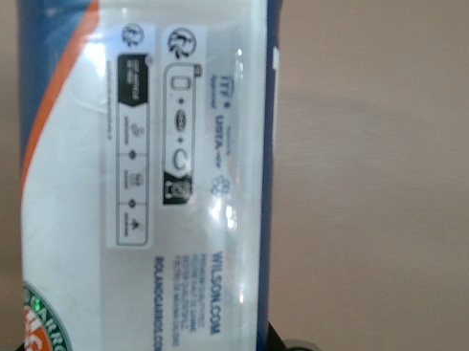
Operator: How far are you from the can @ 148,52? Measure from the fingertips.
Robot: 0.121m
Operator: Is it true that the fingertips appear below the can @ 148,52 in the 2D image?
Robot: yes
